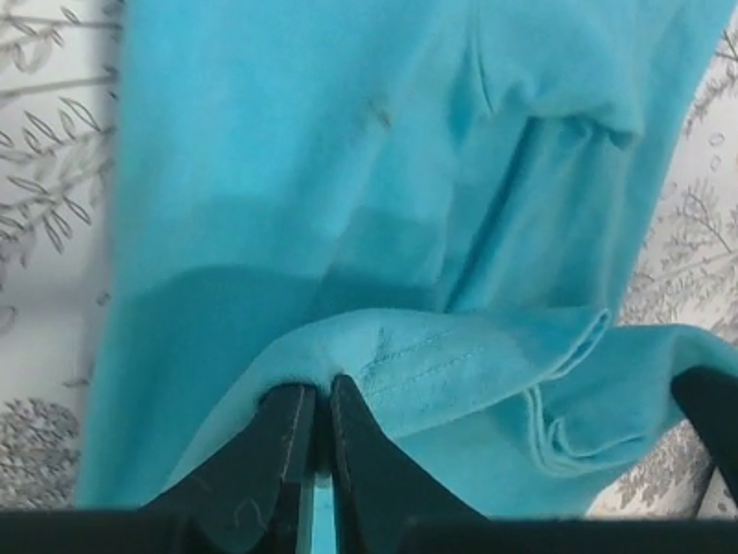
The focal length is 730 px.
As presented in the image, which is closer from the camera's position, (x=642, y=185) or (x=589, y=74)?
(x=589, y=74)

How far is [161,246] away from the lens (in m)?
0.16

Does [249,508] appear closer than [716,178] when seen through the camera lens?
Yes

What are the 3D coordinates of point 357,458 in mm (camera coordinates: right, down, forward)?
(-2, 24, 95)

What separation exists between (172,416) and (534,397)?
94 millimetres

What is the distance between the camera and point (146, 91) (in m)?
0.14

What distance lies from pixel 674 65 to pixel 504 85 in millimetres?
89

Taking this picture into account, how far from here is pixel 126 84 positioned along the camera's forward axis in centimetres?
14.1

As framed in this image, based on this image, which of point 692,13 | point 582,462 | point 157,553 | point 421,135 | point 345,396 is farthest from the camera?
point 692,13

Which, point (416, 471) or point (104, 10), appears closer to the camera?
point (416, 471)

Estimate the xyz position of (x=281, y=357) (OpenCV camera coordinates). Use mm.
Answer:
(-19, 17, 151)

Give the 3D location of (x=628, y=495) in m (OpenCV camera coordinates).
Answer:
(0.141, 0.119, 0.398)

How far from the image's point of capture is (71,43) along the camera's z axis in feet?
0.45

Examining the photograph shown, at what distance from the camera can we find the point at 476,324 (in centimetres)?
18.2

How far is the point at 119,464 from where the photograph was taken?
6.83 inches

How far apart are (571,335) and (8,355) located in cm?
13.7

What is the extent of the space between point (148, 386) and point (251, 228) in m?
0.05

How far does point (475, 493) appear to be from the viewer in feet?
0.69

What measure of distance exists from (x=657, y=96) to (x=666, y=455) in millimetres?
236

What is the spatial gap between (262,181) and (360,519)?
0.350 ft

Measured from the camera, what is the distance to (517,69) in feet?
0.62

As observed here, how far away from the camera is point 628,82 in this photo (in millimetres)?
203

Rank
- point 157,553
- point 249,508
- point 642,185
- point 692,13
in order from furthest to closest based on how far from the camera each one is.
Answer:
point 642,185
point 692,13
point 249,508
point 157,553
